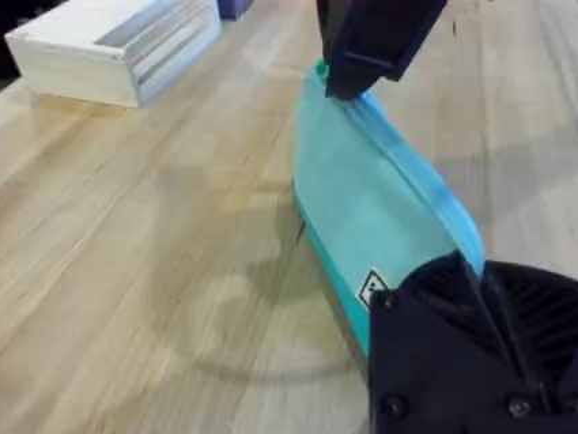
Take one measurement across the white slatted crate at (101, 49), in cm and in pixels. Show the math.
Actual size ~ 18.5 cm
Edges: (12, 53), (199, 53)
Apparent size = 199 - 12 = 187 px
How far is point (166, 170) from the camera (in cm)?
40.6
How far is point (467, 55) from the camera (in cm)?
64.6
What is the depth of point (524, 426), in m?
0.094
